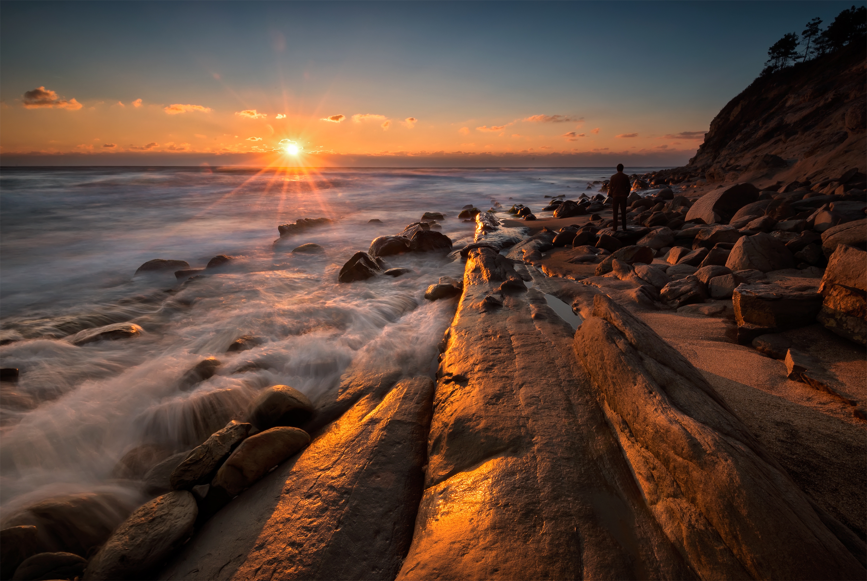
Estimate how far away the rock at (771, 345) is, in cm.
319.7
